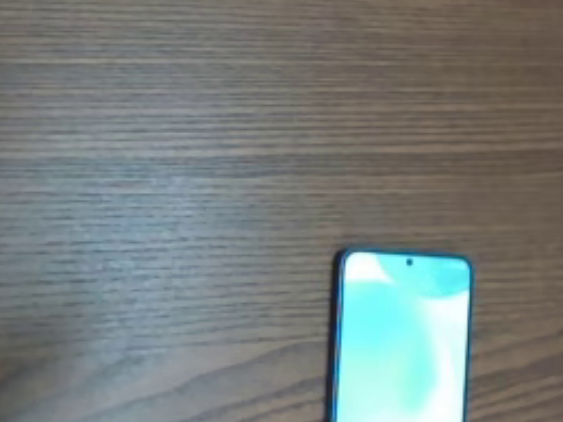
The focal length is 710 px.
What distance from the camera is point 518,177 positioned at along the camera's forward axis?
409 millimetres

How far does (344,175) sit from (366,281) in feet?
0.179

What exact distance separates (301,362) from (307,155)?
4.01 inches

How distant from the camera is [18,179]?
0.990 feet

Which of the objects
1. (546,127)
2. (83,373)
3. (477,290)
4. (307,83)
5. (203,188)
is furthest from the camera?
(546,127)

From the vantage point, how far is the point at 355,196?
1.207ft

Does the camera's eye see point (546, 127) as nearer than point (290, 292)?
No

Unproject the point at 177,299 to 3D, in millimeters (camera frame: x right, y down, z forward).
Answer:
(-49, 41, 326)

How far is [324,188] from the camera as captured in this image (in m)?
0.361

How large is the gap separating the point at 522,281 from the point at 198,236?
0.607 feet

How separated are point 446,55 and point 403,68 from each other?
0.027 m

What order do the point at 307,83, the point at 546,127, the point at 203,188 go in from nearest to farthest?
the point at 203,188 → the point at 307,83 → the point at 546,127

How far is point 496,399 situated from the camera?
393 millimetres

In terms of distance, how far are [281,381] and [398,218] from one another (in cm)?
10.4

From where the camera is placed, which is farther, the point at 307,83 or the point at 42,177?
the point at 307,83

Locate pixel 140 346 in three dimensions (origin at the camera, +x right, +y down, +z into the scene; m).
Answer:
(-0.065, 0.063, 0.317)

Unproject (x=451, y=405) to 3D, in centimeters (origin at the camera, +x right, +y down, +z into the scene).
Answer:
(8.6, 10.0, 37.0)

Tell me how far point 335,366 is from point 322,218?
7.3 centimetres

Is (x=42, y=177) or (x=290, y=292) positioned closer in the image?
(x=42, y=177)

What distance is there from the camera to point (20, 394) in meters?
0.294

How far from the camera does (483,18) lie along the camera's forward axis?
40.7cm

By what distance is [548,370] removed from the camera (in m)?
0.408

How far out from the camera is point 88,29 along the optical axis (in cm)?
32.0
